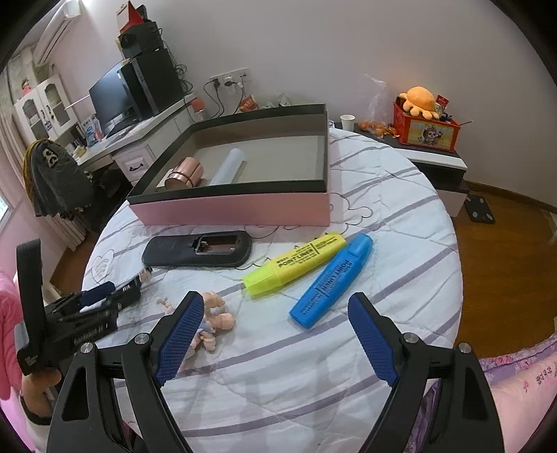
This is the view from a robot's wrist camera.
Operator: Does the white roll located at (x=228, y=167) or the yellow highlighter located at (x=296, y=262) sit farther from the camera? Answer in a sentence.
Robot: Comparing the yellow highlighter located at (x=296, y=262) and the white roll located at (x=228, y=167), the more distant object is the white roll.
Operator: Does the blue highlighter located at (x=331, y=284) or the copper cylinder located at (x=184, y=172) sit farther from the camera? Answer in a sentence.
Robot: Comparing the copper cylinder located at (x=184, y=172) and the blue highlighter located at (x=331, y=284), the more distant object is the copper cylinder.
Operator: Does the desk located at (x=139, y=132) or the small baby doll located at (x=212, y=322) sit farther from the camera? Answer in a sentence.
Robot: Comparing the small baby doll located at (x=212, y=322) and the desk located at (x=139, y=132), the more distant object is the desk.
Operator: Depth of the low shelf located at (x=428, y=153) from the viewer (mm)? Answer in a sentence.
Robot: In this image, the depth of the low shelf located at (x=428, y=153) is roughly 764 mm.
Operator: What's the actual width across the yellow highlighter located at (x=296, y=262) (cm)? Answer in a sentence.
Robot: The width of the yellow highlighter located at (x=296, y=262) is 2.5 cm.
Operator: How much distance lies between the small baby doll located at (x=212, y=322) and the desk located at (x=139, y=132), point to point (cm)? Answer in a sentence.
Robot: The straight-line distance between the small baby doll located at (x=212, y=322) and the desk located at (x=139, y=132) is 95.6 cm.
